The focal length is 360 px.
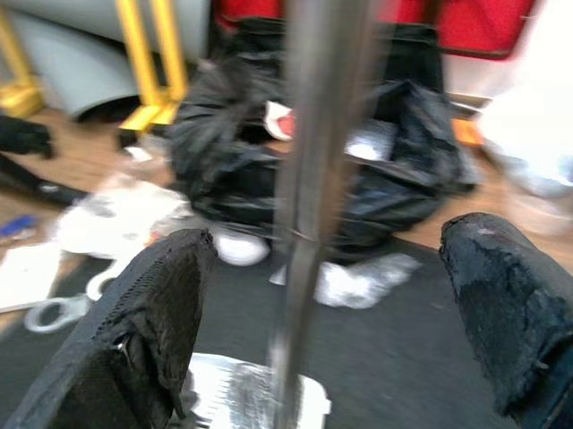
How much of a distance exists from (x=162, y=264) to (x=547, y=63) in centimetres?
120.1

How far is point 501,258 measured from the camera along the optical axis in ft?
0.242

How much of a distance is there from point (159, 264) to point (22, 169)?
2.807 ft

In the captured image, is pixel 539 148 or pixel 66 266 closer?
pixel 66 266

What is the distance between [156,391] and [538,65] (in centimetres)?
122.5

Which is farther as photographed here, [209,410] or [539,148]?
[539,148]

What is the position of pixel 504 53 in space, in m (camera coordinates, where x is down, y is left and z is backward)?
(-0.425, -0.582, -0.972)

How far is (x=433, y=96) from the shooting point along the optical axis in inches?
26.18

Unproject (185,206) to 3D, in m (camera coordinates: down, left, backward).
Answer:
(-0.009, 0.212, -0.755)

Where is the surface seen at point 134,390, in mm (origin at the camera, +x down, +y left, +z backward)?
(31, 27, -63)

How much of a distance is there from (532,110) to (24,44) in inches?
53.17

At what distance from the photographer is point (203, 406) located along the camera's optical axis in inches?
19.11

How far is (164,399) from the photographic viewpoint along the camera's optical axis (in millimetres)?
70

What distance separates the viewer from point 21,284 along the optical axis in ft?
2.091

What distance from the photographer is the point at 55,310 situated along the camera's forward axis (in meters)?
0.610

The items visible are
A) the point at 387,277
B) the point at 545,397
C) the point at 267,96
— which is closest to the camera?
the point at 545,397

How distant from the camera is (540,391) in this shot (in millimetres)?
63

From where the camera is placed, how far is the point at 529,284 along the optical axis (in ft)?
0.216

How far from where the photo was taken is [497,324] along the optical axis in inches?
2.89

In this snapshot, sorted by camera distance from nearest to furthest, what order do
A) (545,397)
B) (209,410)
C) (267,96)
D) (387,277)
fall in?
1. (545,397)
2. (209,410)
3. (387,277)
4. (267,96)

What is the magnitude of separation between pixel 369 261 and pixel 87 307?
0.494 m

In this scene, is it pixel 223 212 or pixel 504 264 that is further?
pixel 223 212

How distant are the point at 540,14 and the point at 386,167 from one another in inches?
29.66
